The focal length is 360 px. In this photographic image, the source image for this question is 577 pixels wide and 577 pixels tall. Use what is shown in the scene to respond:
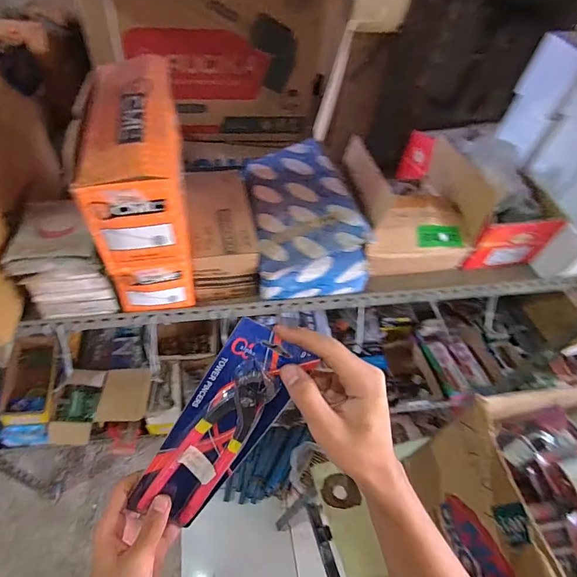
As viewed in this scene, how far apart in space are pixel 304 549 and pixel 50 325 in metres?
1.19

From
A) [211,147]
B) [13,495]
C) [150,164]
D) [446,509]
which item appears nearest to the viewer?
[150,164]

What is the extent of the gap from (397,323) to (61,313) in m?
1.01

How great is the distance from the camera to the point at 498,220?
72.0 centimetres

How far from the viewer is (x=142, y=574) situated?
301mm

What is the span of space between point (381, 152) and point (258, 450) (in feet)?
3.71

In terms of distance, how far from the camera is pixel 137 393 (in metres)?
0.96

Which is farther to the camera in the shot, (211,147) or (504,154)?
(211,147)

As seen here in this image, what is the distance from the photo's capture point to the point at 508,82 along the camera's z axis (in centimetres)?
88.4

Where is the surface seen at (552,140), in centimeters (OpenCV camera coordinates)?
(46.9, -26.2, 75.7)

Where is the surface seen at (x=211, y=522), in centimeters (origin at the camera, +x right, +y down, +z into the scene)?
(-30.2, 90.3, 128.2)

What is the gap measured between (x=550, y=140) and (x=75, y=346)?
124.2 centimetres

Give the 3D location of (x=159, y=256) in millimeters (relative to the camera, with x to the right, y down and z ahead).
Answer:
(-186, -42, 495)

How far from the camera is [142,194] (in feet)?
1.35

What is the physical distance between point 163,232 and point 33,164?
17.24 inches

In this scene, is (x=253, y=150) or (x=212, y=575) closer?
(x=253, y=150)

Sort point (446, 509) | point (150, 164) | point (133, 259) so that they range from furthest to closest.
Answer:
point (446, 509)
point (133, 259)
point (150, 164)

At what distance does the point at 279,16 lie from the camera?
2.531 ft

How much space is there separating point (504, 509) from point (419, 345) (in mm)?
765

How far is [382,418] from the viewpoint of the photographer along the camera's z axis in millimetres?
303

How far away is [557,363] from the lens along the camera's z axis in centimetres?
121.3

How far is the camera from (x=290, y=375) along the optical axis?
301 millimetres

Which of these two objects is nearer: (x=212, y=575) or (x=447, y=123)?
(x=447, y=123)
